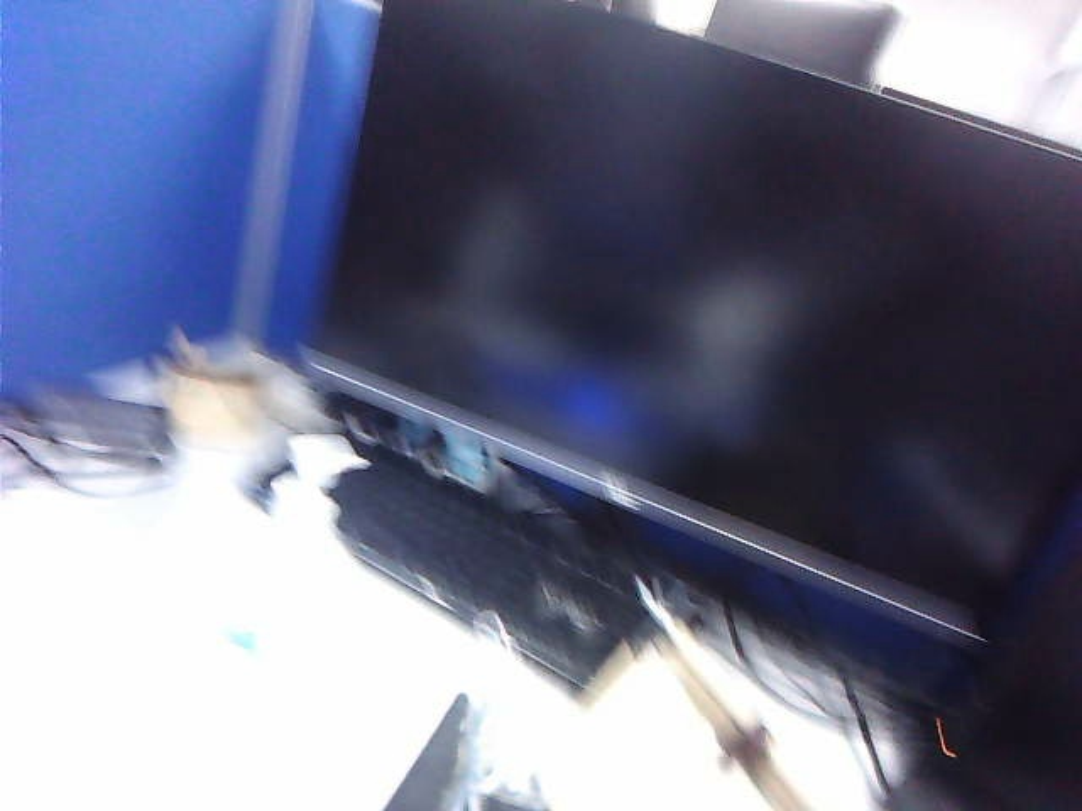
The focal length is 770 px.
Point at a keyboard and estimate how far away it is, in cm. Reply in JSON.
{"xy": [558, 583], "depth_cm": 67.7}
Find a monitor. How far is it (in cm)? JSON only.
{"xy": [756, 299], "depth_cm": 56.8}
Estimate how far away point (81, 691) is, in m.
0.505
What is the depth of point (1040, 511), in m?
0.572
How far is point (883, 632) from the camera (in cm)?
76.4
